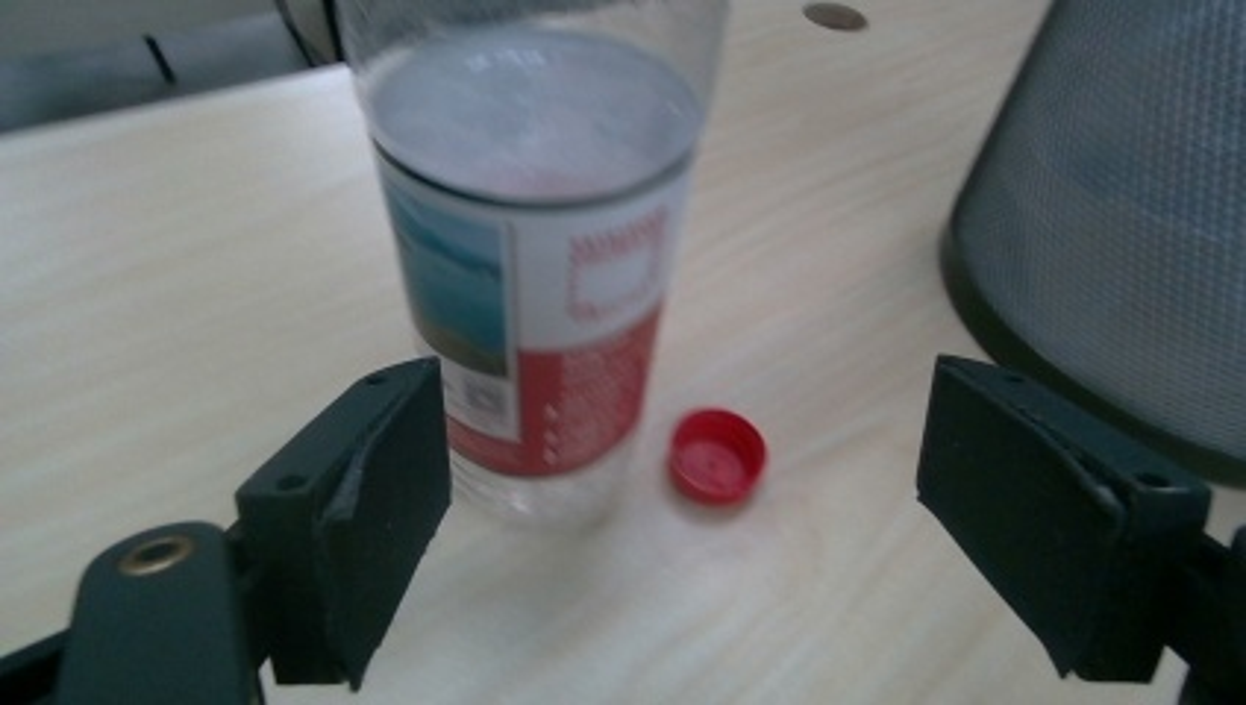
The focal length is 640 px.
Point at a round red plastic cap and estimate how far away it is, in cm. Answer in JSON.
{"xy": [715, 442], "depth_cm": 22.3}
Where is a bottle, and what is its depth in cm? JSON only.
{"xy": [533, 98], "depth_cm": 10.2}
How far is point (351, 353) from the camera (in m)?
0.236
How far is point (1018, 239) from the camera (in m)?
0.244
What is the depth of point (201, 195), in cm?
28.6
